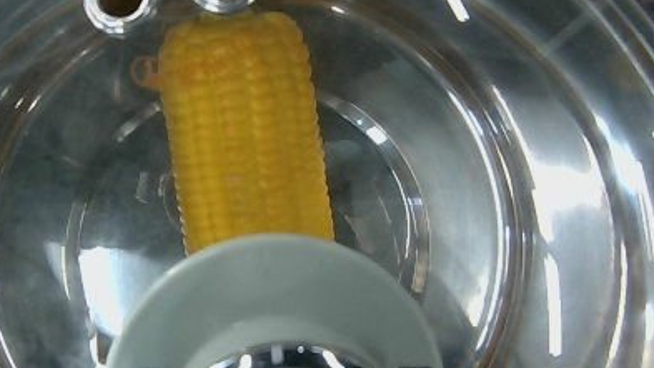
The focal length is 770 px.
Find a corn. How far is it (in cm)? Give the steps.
Position in the image: (237, 75)
Opposite edges: (170, 140), (317, 120)
Apparent size = √((317 − 170)² + (140 − 120)²) = 148 px
Physical size ≈ 4.5 cm
Depth = focal length × physical size / apparent size = 770 × 4.5 / 148 = 23.4 cm
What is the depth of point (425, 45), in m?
0.237
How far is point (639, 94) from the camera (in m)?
0.195
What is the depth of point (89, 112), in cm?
25.0
